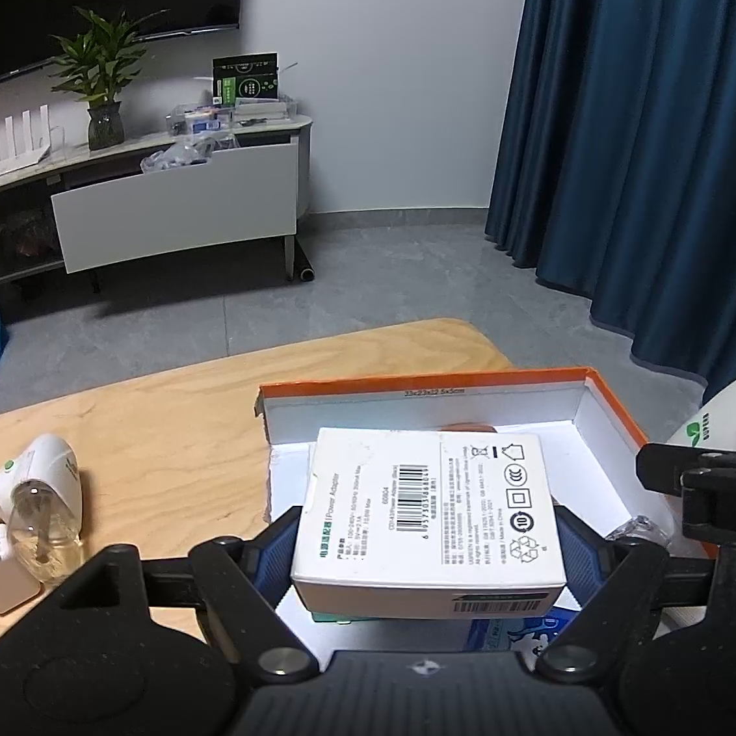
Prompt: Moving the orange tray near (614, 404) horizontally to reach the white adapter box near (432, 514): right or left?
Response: left

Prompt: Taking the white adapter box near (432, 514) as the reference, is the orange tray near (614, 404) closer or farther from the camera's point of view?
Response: farther

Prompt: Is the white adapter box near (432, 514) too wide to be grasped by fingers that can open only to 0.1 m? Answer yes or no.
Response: no

